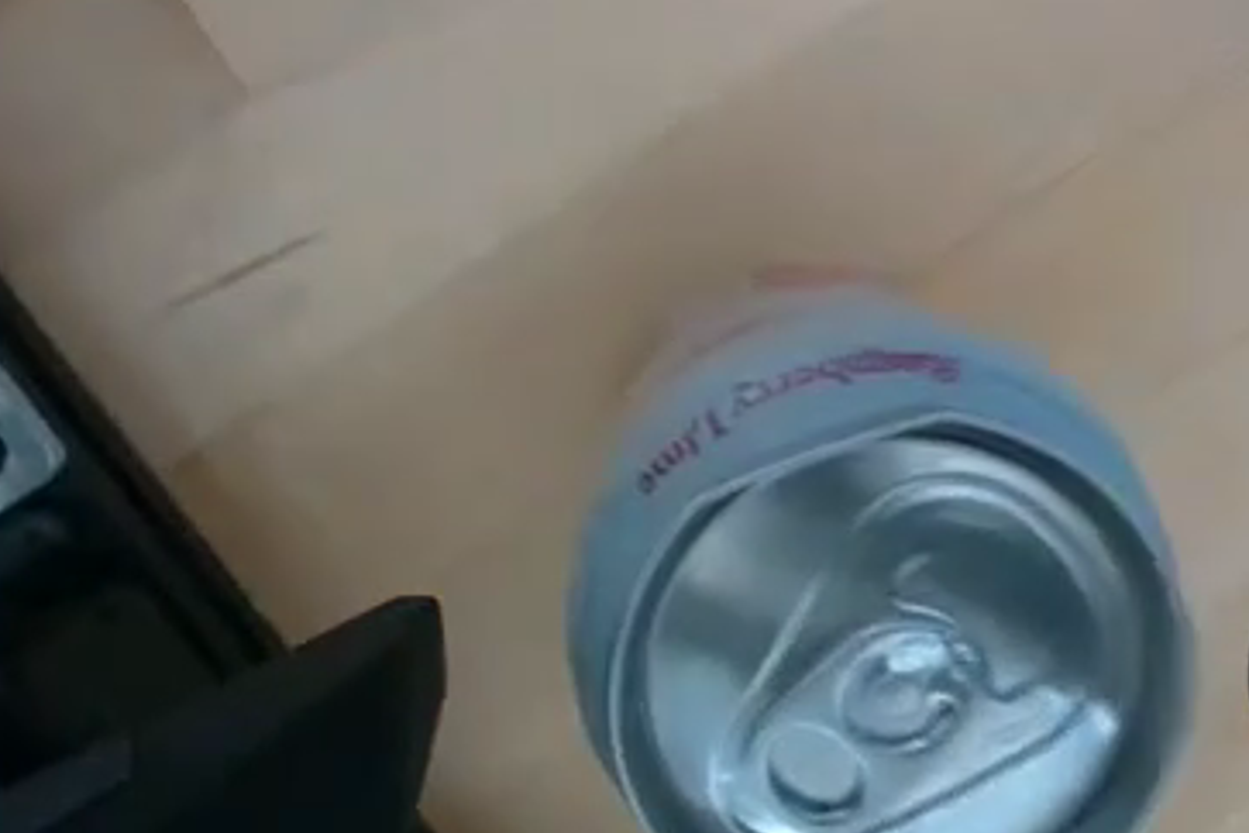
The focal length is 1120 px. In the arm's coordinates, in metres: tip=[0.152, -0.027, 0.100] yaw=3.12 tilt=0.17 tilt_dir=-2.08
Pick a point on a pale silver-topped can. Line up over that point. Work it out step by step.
Pale silver-topped can: pixel (875, 683)
Spot straight below the gripper: (825, 627)
Gap right in the picture ≈ 0.005 m
Gap up in the picture ≈ -0.006 m
Picture right, in the arm's axes = (cos(yaw), sin(yaw)) = (cos(3.12), sin(3.12)) = (-1.000, 0.022)
Picture up, in the arm's axes = (-sin(yaw), cos(yaw)) = (-0.022, -1.000)
Move = gap right · picture right + gap up · picture up = 0.005 · (-1.000, 0.022) + (-0.006) · (-0.022, -1.000) = (-0.005, 0.006) m
Target = tip + move = (0.152, -0.027) + (-0.005, 0.006) = (0.147, -0.021) m
Distance to move = √((-0.005)² + 0.006²) = 0.008 m
Already lined up (within 0.02 m)? 0.008 < 0.02, so yes
